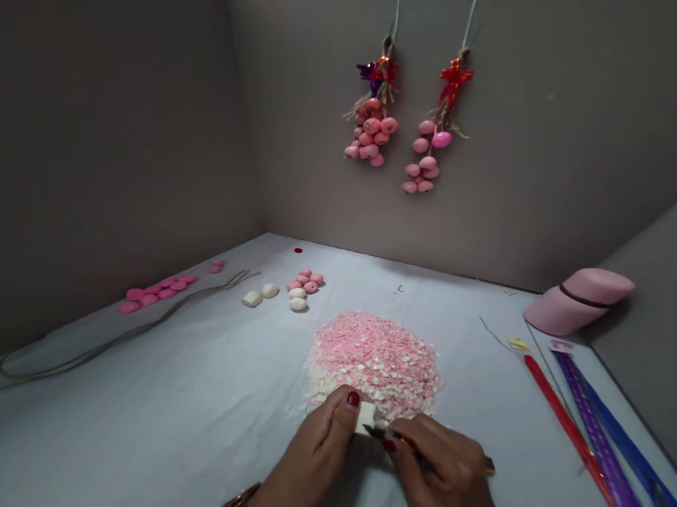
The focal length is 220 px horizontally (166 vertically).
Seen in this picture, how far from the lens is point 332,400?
211 mm

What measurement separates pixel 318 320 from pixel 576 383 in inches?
15.86

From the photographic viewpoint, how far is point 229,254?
1.854ft

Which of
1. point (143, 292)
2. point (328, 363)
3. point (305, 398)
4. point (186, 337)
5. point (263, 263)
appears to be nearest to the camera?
point (305, 398)

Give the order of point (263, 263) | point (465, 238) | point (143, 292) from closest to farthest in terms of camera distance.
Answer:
point (143, 292)
point (465, 238)
point (263, 263)

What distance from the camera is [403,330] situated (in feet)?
1.210

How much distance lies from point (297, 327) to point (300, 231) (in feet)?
1.342

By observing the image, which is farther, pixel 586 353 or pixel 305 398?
pixel 586 353

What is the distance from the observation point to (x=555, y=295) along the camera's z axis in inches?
14.50

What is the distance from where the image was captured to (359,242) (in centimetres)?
60.3

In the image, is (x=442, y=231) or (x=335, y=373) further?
(x=442, y=231)

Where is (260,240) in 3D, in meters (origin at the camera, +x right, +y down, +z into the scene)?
(-0.224, -0.049, 0.651)

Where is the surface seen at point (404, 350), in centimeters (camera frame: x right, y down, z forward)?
(9.7, 18.8, 31.5)

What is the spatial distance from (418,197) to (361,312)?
13.41 inches

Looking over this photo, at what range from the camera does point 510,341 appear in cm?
36.7

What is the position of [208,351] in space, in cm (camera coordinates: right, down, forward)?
(-18.6, 18.7, 32.6)

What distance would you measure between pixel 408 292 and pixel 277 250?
361mm

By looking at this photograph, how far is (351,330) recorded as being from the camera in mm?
340

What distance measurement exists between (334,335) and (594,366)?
0.429 m

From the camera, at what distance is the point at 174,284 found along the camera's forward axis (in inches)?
17.24

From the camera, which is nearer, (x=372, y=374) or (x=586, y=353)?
(x=372, y=374)

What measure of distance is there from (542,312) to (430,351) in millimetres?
249

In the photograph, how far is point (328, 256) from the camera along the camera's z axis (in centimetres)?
58.5
